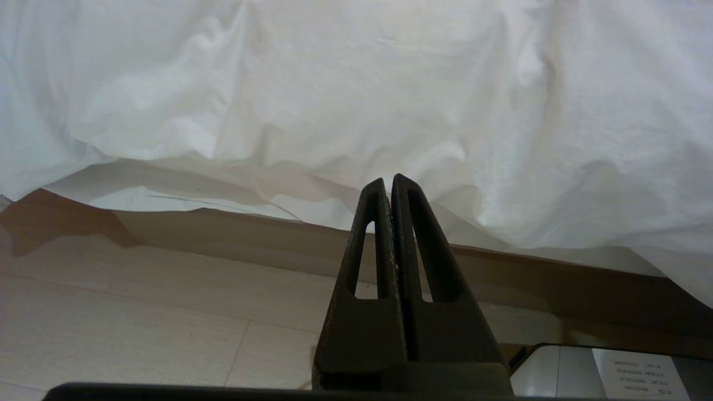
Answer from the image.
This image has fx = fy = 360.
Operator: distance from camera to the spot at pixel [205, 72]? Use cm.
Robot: 34.1 cm
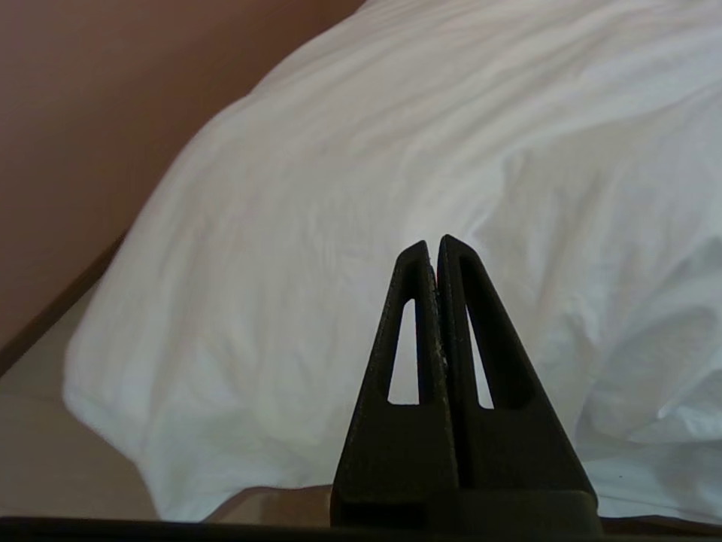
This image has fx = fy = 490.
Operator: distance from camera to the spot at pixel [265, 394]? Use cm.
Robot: 38.8 cm
